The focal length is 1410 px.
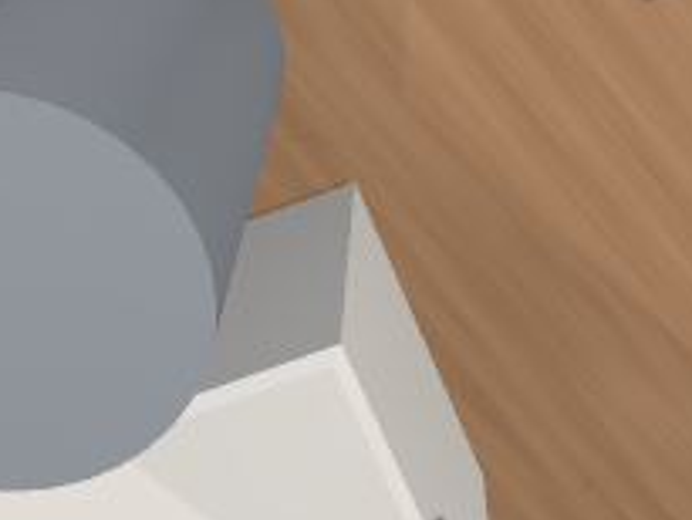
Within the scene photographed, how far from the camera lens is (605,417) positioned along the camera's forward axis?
20.1 centimetres

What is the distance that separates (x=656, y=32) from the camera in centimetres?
17.8

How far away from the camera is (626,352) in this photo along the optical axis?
19.7cm

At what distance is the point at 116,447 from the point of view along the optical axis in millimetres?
121

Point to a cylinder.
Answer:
[32, 214]

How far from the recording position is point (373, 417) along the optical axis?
147 millimetres

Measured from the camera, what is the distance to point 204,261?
11.4 centimetres
